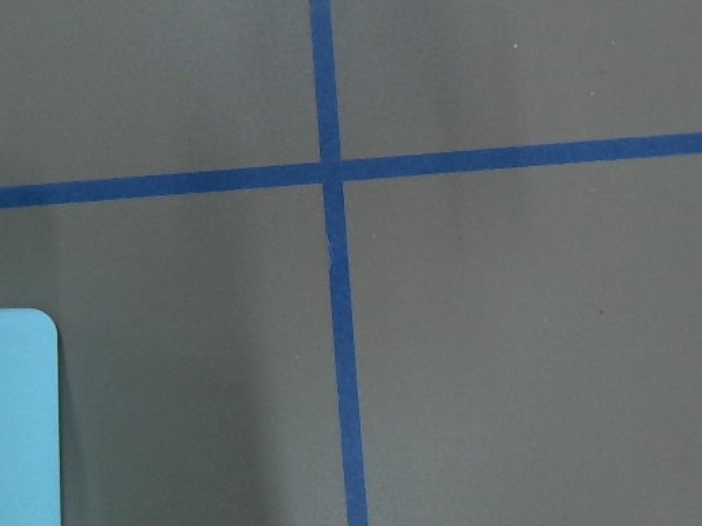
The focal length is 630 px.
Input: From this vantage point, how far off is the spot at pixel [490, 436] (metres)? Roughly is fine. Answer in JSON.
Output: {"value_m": 0.31}
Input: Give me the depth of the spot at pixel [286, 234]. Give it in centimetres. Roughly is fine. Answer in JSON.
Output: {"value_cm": 31}
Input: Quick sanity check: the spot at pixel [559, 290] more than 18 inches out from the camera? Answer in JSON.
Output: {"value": false}
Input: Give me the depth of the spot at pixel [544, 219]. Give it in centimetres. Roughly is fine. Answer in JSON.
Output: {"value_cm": 31}
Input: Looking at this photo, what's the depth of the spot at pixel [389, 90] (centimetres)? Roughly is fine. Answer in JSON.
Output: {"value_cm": 31}
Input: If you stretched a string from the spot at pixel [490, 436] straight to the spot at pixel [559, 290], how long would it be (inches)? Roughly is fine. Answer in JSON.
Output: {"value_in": 3}
